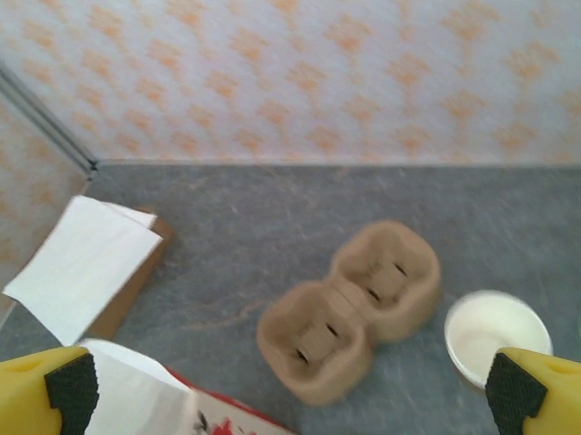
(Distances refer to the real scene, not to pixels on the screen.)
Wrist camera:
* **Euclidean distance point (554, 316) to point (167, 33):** 630 mm
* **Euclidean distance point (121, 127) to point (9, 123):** 207 mm
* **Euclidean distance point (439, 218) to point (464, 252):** 64 mm
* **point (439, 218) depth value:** 571 mm
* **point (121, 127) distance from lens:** 787 mm
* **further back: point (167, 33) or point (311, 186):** Point (311, 186)
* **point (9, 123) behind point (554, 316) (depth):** 299 mm
